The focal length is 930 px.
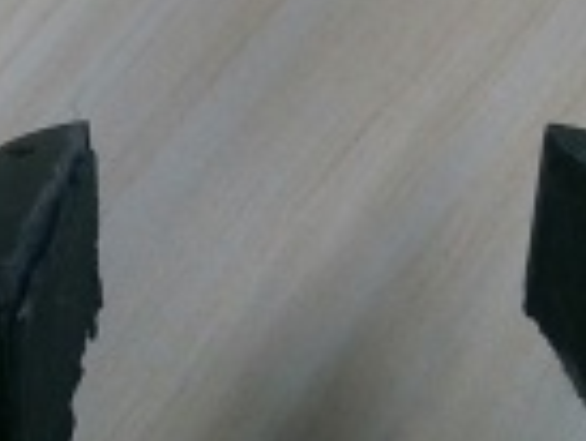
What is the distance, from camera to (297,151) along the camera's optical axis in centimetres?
15.1

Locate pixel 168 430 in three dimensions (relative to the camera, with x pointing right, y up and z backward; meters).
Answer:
(-0.018, -0.030, -0.136)

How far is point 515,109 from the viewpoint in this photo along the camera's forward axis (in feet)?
0.508

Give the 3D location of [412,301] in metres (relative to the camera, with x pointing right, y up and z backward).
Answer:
(0.018, -0.012, -0.144)

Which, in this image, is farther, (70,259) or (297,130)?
(297,130)

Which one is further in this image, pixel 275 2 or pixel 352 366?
pixel 275 2

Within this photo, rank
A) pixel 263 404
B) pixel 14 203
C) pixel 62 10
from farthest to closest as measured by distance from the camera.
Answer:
1. pixel 62 10
2. pixel 263 404
3. pixel 14 203

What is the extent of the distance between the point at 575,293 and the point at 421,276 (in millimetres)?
50

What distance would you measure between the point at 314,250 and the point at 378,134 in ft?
0.074

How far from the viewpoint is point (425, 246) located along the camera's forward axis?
14.7 centimetres

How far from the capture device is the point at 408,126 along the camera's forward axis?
15.3cm

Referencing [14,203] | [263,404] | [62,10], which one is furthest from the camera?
[62,10]

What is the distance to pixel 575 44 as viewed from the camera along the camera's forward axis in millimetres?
159

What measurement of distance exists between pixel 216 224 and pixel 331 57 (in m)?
0.035

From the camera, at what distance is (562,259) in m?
0.098

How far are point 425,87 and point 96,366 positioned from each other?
7.0 cm

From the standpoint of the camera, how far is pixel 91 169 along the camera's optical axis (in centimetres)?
10.4

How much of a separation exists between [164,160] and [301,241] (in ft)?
0.085

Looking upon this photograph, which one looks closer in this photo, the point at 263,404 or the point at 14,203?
the point at 14,203

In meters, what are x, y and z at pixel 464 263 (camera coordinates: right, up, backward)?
(0.026, -0.006, -0.146)

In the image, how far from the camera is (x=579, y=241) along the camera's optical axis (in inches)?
3.72

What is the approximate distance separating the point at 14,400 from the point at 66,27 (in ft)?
0.323

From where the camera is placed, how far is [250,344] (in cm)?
14.1
